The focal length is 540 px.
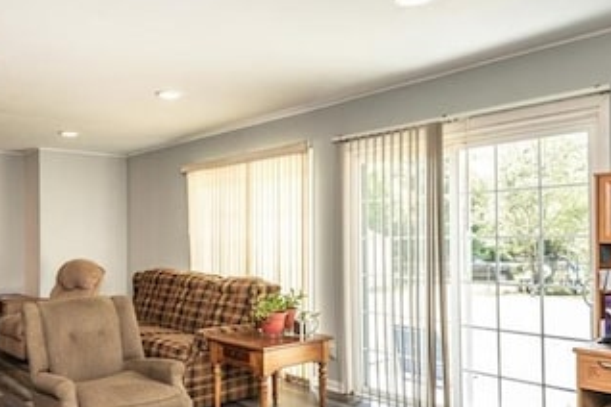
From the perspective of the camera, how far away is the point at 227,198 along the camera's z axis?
561cm

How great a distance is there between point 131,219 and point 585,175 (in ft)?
17.8

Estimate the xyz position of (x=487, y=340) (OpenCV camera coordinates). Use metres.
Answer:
(1.20, 0.94, 3.89)

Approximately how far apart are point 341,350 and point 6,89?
3.35m

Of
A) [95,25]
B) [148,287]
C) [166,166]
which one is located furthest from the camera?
[166,166]

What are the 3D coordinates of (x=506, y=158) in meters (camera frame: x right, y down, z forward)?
(1.27, -0.28, 3.84)

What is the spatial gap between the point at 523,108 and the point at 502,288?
3.81 ft

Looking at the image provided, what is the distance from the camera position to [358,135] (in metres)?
4.46

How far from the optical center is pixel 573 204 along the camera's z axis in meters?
3.55

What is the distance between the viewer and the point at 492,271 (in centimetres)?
387

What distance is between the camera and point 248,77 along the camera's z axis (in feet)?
12.9

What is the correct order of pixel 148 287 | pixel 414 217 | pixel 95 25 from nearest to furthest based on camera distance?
pixel 95 25, pixel 414 217, pixel 148 287

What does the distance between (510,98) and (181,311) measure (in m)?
3.12

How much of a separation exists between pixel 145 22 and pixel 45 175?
14.5ft

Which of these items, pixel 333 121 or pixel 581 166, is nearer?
pixel 581 166

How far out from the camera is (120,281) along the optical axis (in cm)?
714

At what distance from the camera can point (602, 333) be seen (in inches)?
123

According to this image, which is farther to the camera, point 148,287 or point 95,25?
point 148,287

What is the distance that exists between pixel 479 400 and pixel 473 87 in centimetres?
213

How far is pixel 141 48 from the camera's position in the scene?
10.4 ft

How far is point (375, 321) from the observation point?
4356mm

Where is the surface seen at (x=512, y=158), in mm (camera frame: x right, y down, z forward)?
(1297, -278, 3808)

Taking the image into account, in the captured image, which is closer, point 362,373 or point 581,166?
point 581,166
